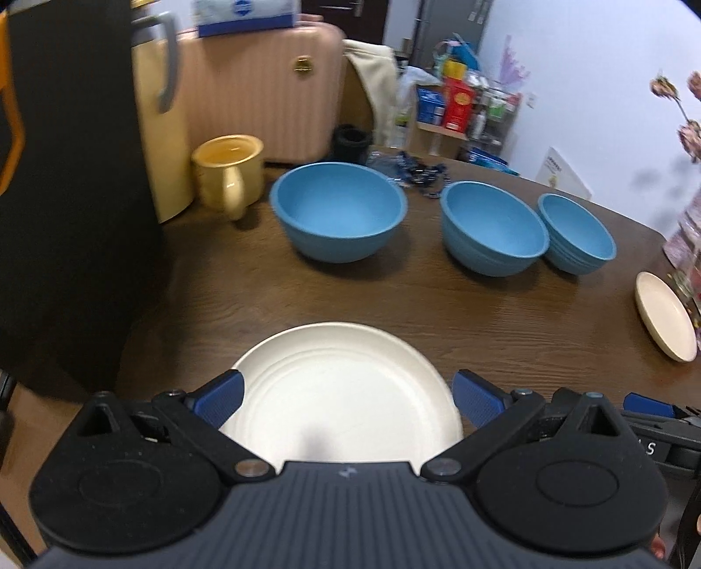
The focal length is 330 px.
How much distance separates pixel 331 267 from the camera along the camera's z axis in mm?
398

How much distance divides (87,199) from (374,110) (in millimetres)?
642

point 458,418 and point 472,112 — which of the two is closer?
point 458,418

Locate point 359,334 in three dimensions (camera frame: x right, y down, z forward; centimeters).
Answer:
(0.9, 3.8, 30.9)

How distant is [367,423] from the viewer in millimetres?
277

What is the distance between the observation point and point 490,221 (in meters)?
0.448

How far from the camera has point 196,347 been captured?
310mm

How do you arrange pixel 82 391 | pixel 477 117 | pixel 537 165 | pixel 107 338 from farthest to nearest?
pixel 477 117 > pixel 537 165 > pixel 107 338 > pixel 82 391

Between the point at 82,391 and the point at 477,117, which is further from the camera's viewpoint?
the point at 477,117

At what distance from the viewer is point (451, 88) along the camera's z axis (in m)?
1.616

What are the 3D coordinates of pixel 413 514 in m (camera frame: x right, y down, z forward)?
(0.011, 0.038, 0.047)

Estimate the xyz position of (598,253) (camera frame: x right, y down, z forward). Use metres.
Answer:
(0.410, -0.067, 0.427)

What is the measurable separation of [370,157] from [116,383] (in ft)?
1.774

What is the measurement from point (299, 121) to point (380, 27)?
4.479m

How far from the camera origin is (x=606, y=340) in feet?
1.224

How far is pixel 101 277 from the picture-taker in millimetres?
246

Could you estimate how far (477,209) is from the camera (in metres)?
0.446

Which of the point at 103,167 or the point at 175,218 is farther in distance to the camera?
the point at 175,218

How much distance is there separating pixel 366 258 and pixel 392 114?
1.601 feet

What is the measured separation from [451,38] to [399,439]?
3147 millimetres

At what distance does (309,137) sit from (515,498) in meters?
0.524

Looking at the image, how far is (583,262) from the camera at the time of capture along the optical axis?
38.4cm

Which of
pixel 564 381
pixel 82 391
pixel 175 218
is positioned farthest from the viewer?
pixel 175 218
